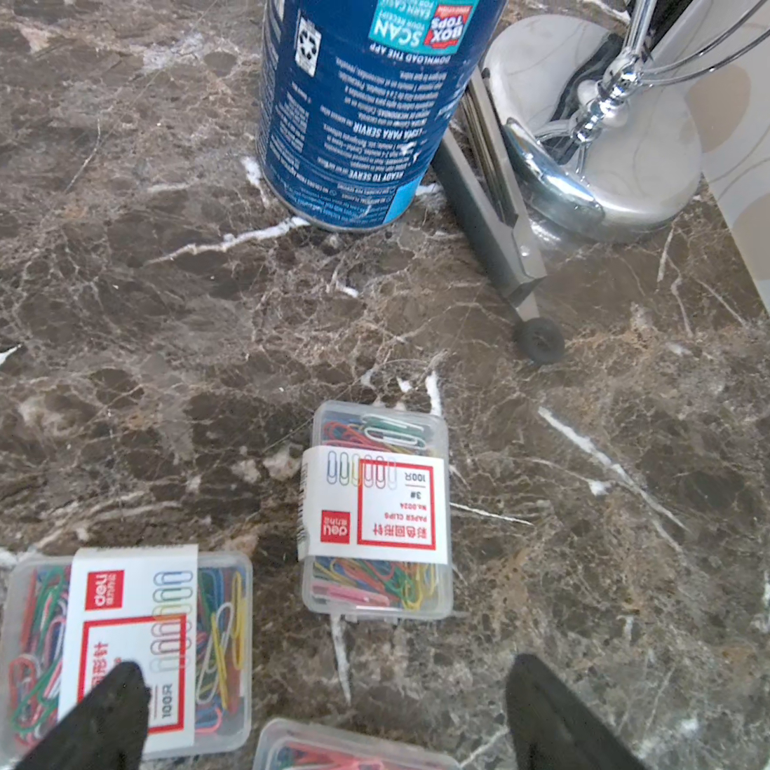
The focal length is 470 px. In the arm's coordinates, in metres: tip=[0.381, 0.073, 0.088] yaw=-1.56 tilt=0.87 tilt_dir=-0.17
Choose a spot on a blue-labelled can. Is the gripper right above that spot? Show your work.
Blue-labelled can: pixel (369, 65)
Spot straight below the gripper: (285, 660)
Gap right in the picture ≈ 0.011 m
Gap up in the picture ≈ 0.172 m
Picture right, in the arm's axes = (cos(yaw), sin(yaw)) = (cos(-1.56), sin(-1.56)) = (0.011, -1.000)
Picture up, in the arm's axes = (-sin(yaw), cos(yaw)) = (1.000, 0.011)
Move = gap right × picture right + gap up × picture up = 0.011 × (0.011, -1.000) + 0.172 × (1.000, 0.011) = (0.172, -0.009) m
New position = tip + move = (0.381, 0.073) + (0.172, -0.009) = (0.553, 0.064) m
Distance to move = √(0.172² + (-0.009)²) = 0.172 m
Lined up (within 0.02 m)? 0.172 ≥ 0.02, so no
